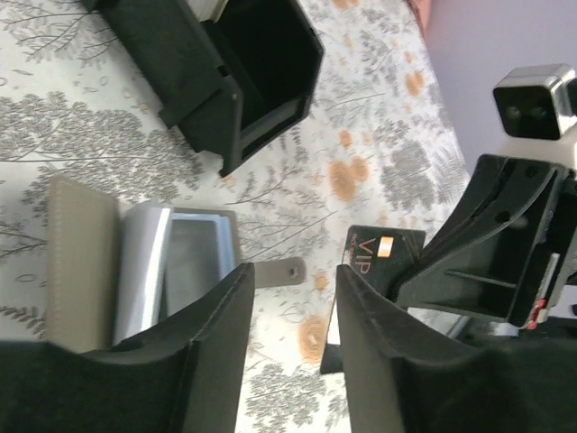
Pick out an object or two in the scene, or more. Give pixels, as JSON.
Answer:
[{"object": "black box", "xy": [233, 73]}]

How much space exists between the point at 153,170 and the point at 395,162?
1.103 feet

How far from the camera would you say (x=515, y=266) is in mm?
228

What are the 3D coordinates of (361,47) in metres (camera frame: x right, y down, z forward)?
(0.100, -0.229, 0.522)

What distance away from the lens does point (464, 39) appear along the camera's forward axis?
68.9cm

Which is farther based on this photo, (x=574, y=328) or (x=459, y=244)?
(x=574, y=328)

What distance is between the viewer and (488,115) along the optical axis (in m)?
0.694

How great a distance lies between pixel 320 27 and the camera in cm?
46.1

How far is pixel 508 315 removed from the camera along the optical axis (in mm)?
229

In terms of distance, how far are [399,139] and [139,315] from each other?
43.4 centimetres

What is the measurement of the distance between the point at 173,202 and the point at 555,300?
257 millimetres

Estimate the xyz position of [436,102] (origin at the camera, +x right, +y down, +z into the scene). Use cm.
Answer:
(25.6, -19.7, 66.1)

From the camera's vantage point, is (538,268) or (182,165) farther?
(182,165)

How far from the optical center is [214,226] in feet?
0.935

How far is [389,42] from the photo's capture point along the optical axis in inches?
23.02

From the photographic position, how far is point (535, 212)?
0.727ft

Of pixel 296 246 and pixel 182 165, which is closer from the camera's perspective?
pixel 182 165

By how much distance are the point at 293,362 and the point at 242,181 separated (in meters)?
0.156
